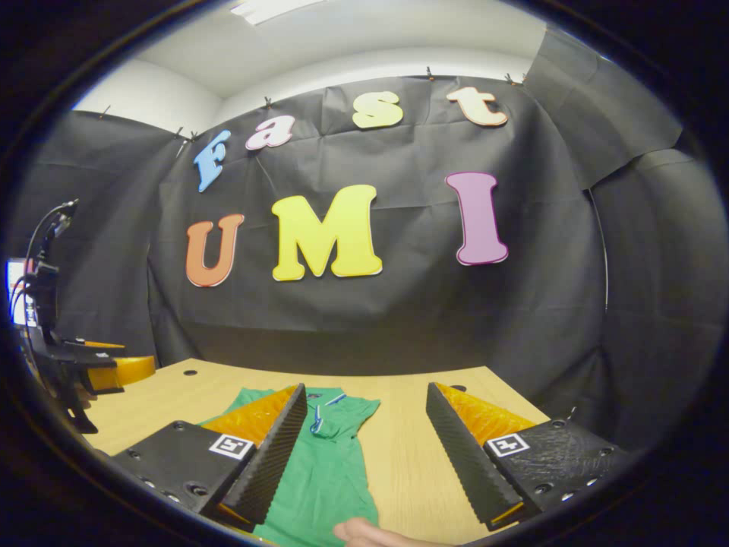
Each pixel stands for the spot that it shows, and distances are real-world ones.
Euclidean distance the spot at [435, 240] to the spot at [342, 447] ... 603 millimetres
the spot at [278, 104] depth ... 863 millimetres
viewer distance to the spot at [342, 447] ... 328 millimetres
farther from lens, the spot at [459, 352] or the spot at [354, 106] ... the spot at [354, 106]
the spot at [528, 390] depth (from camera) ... 554 millimetres
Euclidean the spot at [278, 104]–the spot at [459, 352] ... 1429 millimetres
